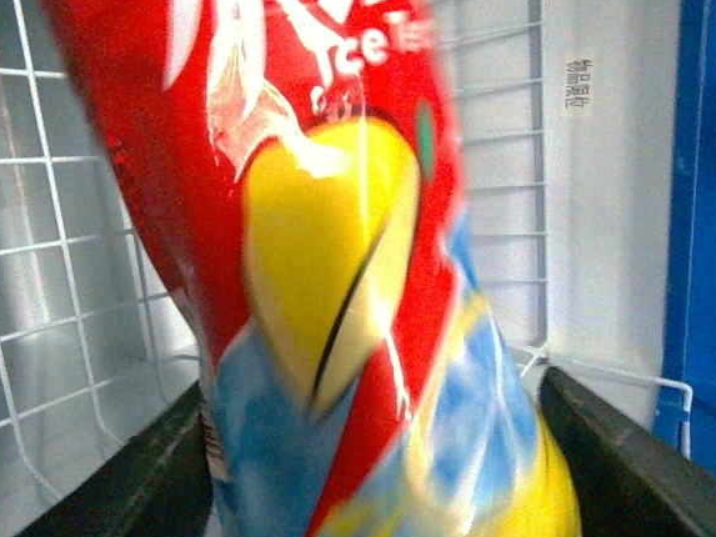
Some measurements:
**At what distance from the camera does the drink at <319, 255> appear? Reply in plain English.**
In this image, the depth of the drink at <319, 255> is roughly 6.3 cm.

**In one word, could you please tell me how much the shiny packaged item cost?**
Unknown

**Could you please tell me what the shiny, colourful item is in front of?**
A white wire rack

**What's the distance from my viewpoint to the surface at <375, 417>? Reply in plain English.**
By my estimate, the surface at <375, 417> is 6.4 cm from the camera.

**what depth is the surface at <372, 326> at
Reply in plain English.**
The surface at <372, 326> lies at roughly 6.3 cm from the camera.

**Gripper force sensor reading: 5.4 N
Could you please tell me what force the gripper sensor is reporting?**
The gripper force sensor is reporting 5.4 N.

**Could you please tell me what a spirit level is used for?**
Checking surfaces are level

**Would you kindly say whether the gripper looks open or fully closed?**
Open, around the item

